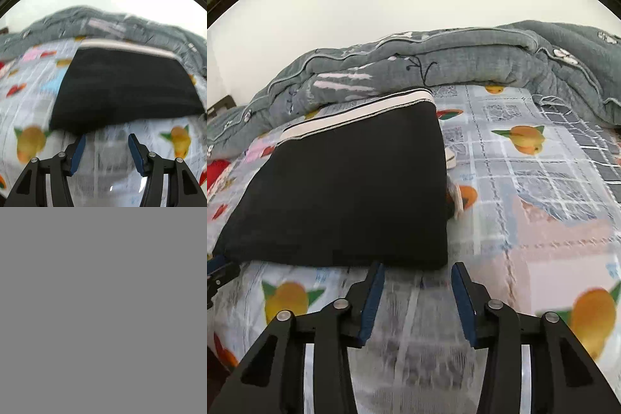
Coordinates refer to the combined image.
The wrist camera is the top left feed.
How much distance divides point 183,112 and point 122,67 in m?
0.149

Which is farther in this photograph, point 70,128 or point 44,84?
point 44,84

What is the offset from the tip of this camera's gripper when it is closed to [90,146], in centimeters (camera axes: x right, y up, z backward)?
(-2.1, -1.0, 1.1)

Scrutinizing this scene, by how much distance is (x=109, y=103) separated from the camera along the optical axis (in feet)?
0.413

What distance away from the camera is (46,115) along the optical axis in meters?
0.142

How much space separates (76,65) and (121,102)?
0.442 ft

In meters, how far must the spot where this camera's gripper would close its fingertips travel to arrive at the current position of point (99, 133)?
0.011

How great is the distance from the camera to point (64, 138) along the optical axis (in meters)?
0.121

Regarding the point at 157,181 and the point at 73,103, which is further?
the point at 73,103

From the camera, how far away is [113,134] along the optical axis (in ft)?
0.417

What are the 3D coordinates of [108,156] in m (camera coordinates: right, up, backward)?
(0.006, -0.066, -0.109)

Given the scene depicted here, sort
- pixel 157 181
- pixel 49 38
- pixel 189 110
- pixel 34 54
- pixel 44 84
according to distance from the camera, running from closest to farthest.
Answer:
pixel 157 181 → pixel 189 110 → pixel 44 84 → pixel 34 54 → pixel 49 38

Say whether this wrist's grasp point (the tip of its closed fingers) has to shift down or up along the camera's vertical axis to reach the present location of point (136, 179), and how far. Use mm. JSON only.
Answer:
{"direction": "down", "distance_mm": 50}

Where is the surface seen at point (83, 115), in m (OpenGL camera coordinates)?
(-0.025, -0.014, -0.116)

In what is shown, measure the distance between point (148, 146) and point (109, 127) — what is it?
63 millimetres

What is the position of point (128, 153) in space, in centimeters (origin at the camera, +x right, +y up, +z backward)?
(3.2, -6.4, -11.2)

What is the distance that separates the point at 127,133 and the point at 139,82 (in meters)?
0.089

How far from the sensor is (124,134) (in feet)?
0.419

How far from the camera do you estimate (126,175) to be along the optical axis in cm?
9.4

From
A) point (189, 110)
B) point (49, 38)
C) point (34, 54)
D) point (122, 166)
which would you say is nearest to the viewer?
point (122, 166)

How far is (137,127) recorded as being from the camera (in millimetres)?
135

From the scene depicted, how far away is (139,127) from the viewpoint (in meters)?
0.135

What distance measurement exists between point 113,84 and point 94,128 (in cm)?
7.4

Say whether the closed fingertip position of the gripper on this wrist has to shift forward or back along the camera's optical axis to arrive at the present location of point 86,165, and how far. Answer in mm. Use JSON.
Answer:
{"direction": "back", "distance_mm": 27}

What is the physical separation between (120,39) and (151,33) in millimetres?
163

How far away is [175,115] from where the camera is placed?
0.140 metres

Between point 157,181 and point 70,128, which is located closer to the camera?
point 157,181
